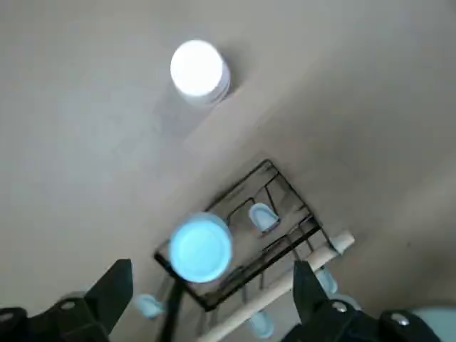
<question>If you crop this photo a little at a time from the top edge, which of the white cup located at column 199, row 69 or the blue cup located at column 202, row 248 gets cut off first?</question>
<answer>the white cup</answer>
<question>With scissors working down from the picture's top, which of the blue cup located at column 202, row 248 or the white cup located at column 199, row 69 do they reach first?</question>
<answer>the white cup</answer>
